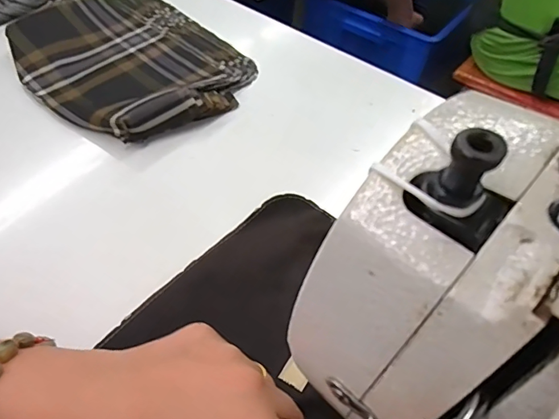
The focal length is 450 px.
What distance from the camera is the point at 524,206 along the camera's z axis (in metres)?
0.107

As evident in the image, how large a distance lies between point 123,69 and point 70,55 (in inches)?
2.48

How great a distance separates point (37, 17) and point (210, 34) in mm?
197

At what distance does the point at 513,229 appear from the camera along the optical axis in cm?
10.5

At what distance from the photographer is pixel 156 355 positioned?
8.60 inches

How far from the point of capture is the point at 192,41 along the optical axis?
0.523 metres

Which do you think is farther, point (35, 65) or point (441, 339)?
point (35, 65)

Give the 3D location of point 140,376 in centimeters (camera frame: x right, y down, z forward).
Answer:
(-6.8, 8.1, 20.6)

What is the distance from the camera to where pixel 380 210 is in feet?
0.364

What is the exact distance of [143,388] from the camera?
20.2 cm

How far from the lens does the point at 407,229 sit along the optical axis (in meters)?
0.108

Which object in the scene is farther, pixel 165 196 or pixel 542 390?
pixel 165 196

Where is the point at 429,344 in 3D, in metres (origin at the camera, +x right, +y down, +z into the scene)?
(0.034, 0.032, 0.109)

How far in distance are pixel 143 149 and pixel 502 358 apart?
37.3 centimetres

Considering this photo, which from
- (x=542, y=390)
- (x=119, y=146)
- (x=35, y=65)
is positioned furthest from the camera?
(x=35, y=65)

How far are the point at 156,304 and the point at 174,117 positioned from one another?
0.191 m

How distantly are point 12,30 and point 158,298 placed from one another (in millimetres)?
361

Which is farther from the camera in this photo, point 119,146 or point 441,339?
point 119,146

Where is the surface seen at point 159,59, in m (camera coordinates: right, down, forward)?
(-0.136, -0.166, 0.492)

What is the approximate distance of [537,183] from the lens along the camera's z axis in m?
0.112

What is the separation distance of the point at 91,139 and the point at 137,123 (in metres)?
0.053

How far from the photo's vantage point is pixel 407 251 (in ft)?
0.349

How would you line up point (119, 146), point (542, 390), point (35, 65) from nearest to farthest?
point (542, 390) → point (119, 146) → point (35, 65)
